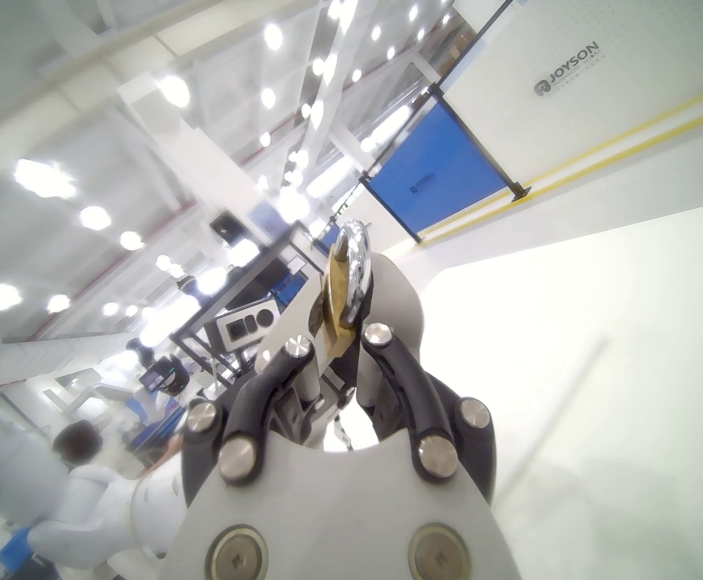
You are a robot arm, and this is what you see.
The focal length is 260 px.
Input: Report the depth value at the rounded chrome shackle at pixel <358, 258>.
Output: 10.7 cm.
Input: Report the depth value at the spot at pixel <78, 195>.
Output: 271.4 cm.
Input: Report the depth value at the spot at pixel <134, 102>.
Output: 191.3 cm.
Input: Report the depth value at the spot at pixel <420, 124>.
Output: 233.2 cm.
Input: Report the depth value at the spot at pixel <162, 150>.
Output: 244.0 cm.
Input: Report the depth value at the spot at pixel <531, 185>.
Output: 209.9 cm.
